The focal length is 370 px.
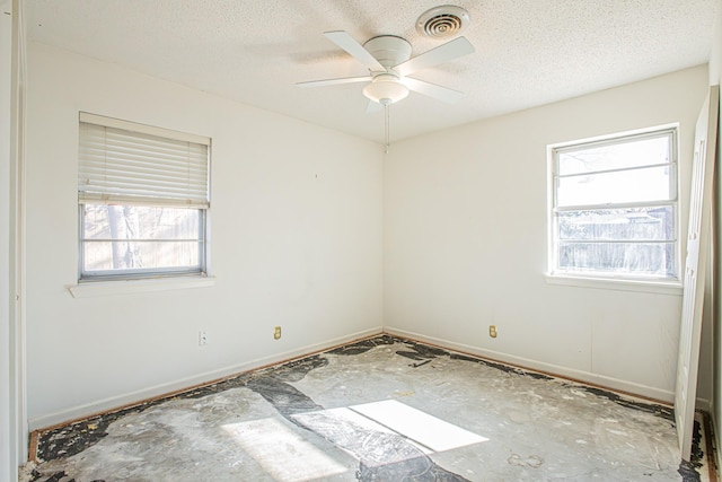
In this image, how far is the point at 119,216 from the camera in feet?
9.04

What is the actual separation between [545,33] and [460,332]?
2844mm

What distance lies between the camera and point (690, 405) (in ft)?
6.74

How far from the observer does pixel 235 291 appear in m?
3.30

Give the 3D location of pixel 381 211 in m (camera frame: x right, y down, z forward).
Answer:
(0.27, -0.38, 4.73)

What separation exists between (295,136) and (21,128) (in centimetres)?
218

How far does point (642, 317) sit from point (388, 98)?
8.43ft

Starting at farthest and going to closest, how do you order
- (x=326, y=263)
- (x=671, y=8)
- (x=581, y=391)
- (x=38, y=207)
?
(x=326, y=263), (x=581, y=391), (x=38, y=207), (x=671, y=8)

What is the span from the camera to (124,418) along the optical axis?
2.47 metres

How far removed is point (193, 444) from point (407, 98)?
3.03 meters

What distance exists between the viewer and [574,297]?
3.19m

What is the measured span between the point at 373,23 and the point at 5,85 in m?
1.72

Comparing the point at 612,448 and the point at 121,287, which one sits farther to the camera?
the point at 121,287

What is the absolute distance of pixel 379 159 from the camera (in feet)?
15.5

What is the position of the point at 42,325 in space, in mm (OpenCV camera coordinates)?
(-2055, 545, 2354)

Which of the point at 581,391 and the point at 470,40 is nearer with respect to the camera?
the point at 470,40

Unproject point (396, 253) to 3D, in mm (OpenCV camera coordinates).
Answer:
(448, 156, 4598)

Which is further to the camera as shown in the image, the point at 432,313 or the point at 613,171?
the point at 432,313

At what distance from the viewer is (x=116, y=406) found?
2609mm

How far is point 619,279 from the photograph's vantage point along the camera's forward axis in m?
2.98

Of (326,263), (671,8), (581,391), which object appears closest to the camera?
(671,8)

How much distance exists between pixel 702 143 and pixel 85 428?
4266 mm

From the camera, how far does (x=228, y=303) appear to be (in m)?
3.26
